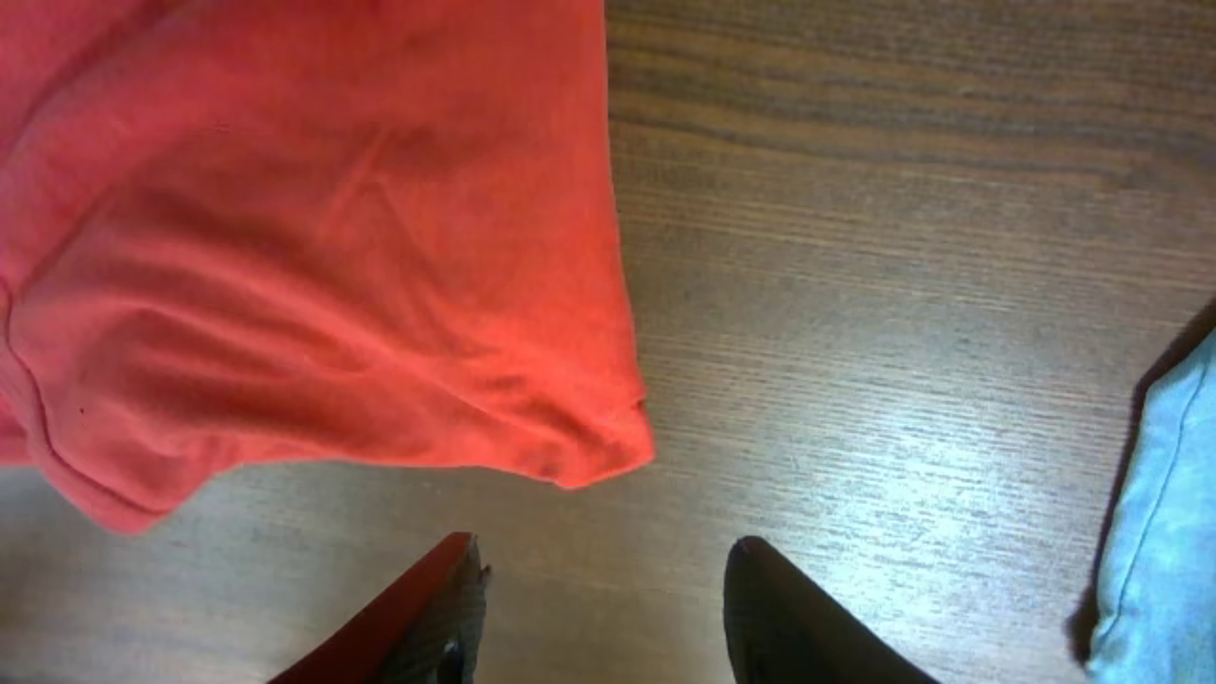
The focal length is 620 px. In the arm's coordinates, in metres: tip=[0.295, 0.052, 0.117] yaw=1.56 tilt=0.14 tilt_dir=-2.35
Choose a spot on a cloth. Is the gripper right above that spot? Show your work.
Cloth: pixel (1154, 635)
Going straight down, the gripper lands at: (642, 322)
Gap right in the picture ≈ 0.187 m
Gap up in the picture ≈ -0.107 m
Picture right, in the arm's axes = (cos(yaw), sin(yaw)) = (cos(1.56), sin(1.56)) = (0.011, 1.000)
Picture up, in the arm's axes = (-sin(yaw), cos(yaw)) = (-1.000, 0.011)
Move = gap right * picture right + gap up * picture up = 0.187 * (0.011, 1.000) + (-0.107) * (-1.000, 0.011) = (0.109, 0.186) m
New position = tip + move = (0.295, 0.052) + (0.109, 0.186) = (0.404, 0.238) m
Distance to move = sqrt(0.109^2 + 0.186^2) = 0.216 m
Lined up (within 0.02 m)? 0.216 >= 0.02, so no
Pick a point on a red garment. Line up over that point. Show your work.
Red garment: pixel (310, 263)
Going straight down, the gripper lands at: (642, 322)
Gap right in the picture ≈ -0.117 m
Gap up in the picture ≈ 0.019 m
Picture right, in the arm's axes = (cos(yaw), sin(yaw)) = (cos(1.56), sin(1.56)) = (0.011, 1.000)
Picture up, in the arm's axes = (-sin(yaw), cos(yaw)) = (-1.000, 0.011)
Move = gap right * picture right + gap up * picture up = -0.117 * (0.011, 1.000) + 0.019 * (-1.000, 0.011) = (-0.020, -0.117) m
New position = tip + move = (0.295, 0.052) + (-0.020, -0.117) = (0.275, -0.065) m
Distance to move = sqrt((-0.020)^2 + (-0.117)^2) = 0.119 m
Lined up to begin with (within 0.02 m)? 0.119 >= 0.02, so no
